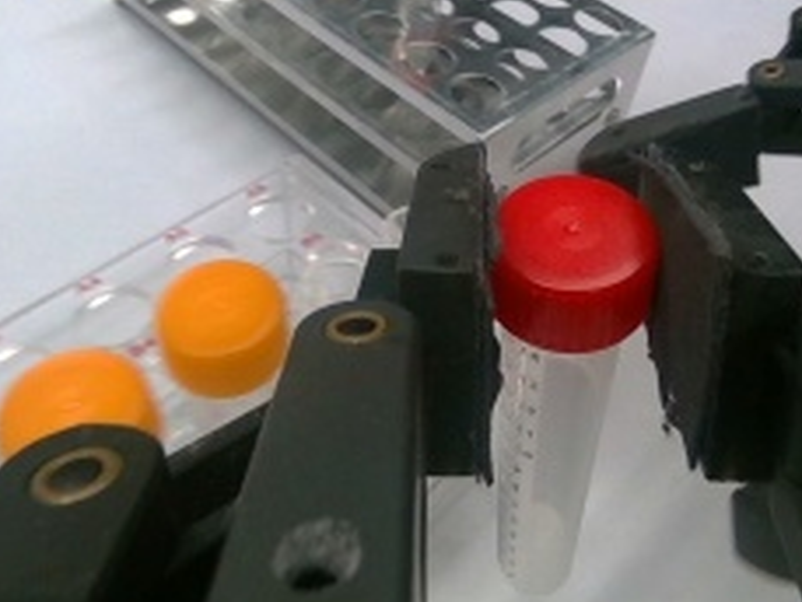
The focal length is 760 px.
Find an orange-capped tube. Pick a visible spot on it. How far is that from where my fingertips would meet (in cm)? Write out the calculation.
Where the fingertips would meet: at (554, 213), depth ~ 11.2 cm
Orange-capped tube: at (222, 309), depth ~ 12.2 cm
Forward = object depth - fingertip depth = 12.2 - 11.2 = 1.0 cm
Right of the fingertips ~ -5.2 cm
Down from the fingertips ~ 1.6 cm
Total distance = sqrt(forward**2 + right**2 + down**2) = sqrt(1.0**2 + (-5.2)**2 + 1.6**2) = 5.5 cm
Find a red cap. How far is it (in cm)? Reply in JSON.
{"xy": [576, 260], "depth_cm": 9.2}
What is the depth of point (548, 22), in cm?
28.5
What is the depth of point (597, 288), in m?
0.090
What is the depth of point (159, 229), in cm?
28.7
